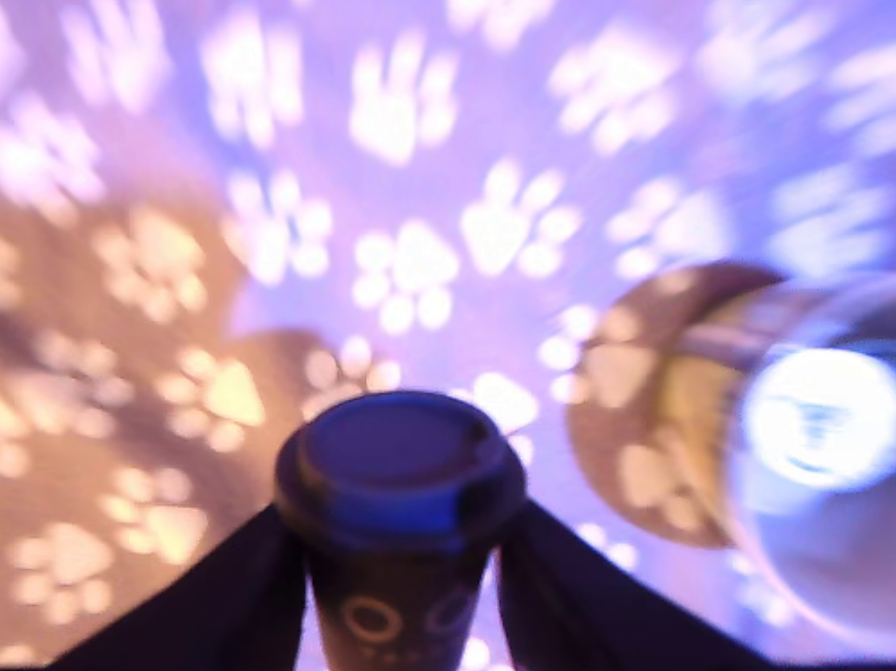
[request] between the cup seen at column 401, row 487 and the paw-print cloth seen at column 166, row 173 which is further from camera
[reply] paw-print cloth
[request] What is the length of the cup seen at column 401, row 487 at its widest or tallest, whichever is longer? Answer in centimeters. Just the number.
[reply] 4.2
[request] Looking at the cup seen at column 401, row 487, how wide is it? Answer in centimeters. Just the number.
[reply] 2.9
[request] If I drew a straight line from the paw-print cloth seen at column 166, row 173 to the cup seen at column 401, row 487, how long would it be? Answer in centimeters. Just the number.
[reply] 17.6
